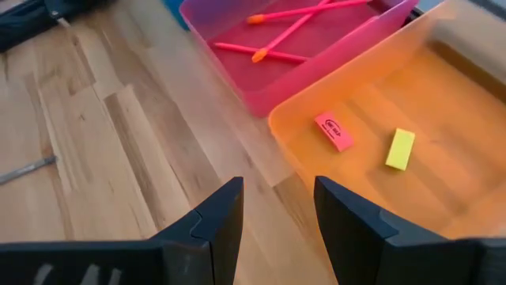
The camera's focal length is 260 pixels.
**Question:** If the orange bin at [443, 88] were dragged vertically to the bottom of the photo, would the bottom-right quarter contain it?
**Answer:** yes

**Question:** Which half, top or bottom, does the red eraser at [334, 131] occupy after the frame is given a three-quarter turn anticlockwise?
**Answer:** bottom

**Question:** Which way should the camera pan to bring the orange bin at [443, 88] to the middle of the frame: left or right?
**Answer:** right

